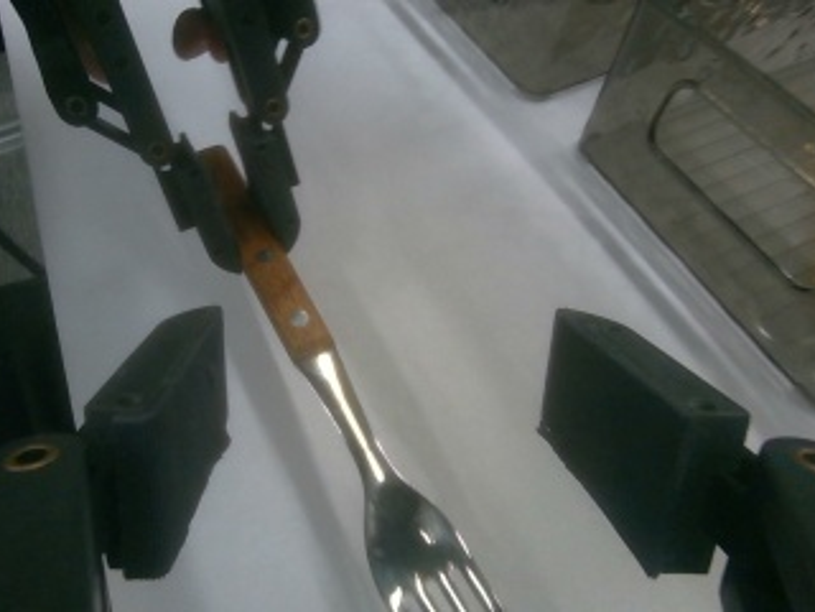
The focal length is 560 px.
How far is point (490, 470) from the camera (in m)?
0.188
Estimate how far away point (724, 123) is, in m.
0.185
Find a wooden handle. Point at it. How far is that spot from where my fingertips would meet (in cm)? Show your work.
Where the fingertips would meet: at (379, 338), depth ≈ 11.2 cm
Wooden handle: at (286, 299), depth ≈ 16.4 cm
Ahead = object depth − fingertip depth = 16.4 − 11.2 = 5.2 cm
Right of the fingertips ≈ -2.3 cm
Down from the fingertips ≈ -0.8 cm
Straight-line distance = √(ahead² + right² + down²) = √(5.2² + (-2.3)² + (-0.8)²) = 5.7 cm
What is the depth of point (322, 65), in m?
0.296
